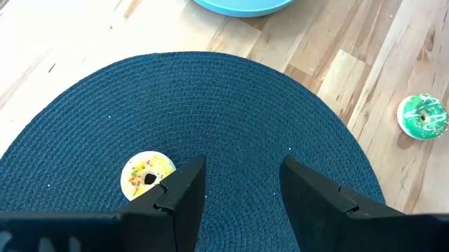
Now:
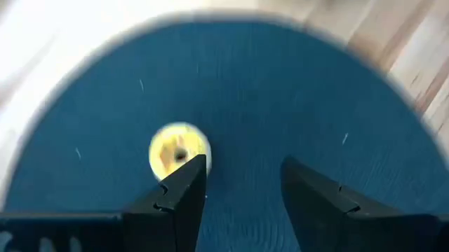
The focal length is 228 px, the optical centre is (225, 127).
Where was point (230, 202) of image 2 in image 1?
hidden
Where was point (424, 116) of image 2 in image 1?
[348, 126]
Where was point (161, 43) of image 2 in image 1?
[126, 80]
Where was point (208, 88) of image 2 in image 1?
[171, 116]
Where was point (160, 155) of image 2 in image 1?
[130, 179]
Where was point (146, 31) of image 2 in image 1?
[111, 70]
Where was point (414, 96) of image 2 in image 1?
[338, 111]
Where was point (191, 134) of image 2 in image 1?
[159, 159]
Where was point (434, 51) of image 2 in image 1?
[348, 75]
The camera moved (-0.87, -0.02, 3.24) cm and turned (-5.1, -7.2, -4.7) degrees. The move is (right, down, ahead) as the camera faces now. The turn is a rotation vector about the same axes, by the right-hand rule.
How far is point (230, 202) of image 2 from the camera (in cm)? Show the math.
In image 1: hidden, so can't triangulate
Estimated depth ≈ 19.2 cm
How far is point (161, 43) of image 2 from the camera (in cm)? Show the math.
In image 1: (126, 80)
Lens distortion: small
With the camera's turn undone = (126, 80) rotated by (5.1, 7.2, 4.7) degrees = (161, 54)
Parallax in y = 54 − 43 = 11 px
Pixels from centre = 54 − 127 = -73 px
Depth = (focal length × move down − pixels from centre × move ahead) ÷ parallax = (228 × (-0.02) − (-73) × 3.24) ÷ 11 = (-4.56 − (-236.52)) ÷ 11 = 231.96 ÷ 11 = 21.1 cm
